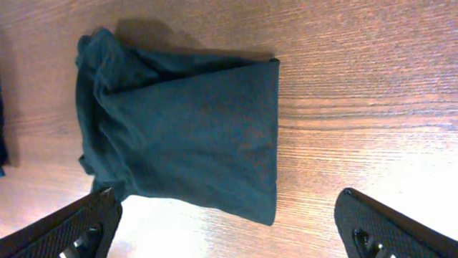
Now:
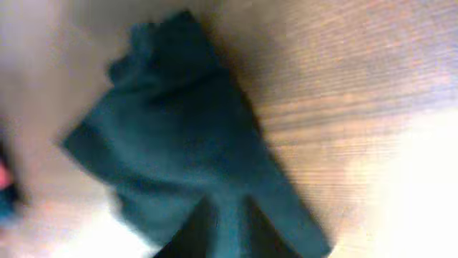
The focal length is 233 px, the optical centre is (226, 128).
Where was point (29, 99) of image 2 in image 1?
[62, 71]
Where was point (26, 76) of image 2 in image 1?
[66, 48]
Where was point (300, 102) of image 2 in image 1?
[334, 102]
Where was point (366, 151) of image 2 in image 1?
[376, 141]
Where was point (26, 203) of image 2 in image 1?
[19, 173]
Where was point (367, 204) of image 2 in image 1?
[371, 179]
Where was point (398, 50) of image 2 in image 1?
[406, 76]
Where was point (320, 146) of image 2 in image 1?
[344, 135]
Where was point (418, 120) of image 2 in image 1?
[412, 122]
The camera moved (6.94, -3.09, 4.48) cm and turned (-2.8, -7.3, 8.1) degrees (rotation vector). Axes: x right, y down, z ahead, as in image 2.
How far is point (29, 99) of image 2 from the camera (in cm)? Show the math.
Match in image 1: (62, 71)
Lens distortion: small
With the camera's turn undone = (62, 71) rotated by (2.8, 7.3, -8.1) degrees = (95, 84)
Disparity in x = 95 - 29 = 66 px
Pixels from centre = 95 - 226 = -131 px
Depth = (focal length × move right - pixels from centre × move ahead) / disparity = (233 × 6.94 - (-131) × 4.48) / 66 = (1617.02 - (-586.88)) / 66 = 2203.9 / 66 = 33.4 cm
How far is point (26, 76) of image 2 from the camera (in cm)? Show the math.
Match in image 1: (66, 48)
Lens distortion: small
With the camera's turn undone = (66, 48) rotated by (2.8, 7.3, -8.1) degrees = (95, 62)
Disparity in x = 95 - 26 = 69 px
Pixels from centre = 95 - 226 = -131 px
Depth = (focal length × move right - pixels from centre × move ahead) / disparity = (233 × 6.94 - (-131) × 4.48) / 69 = (1617.02 - (-586.88)) / 69 = 2203.9 / 69 = 31.9 cm
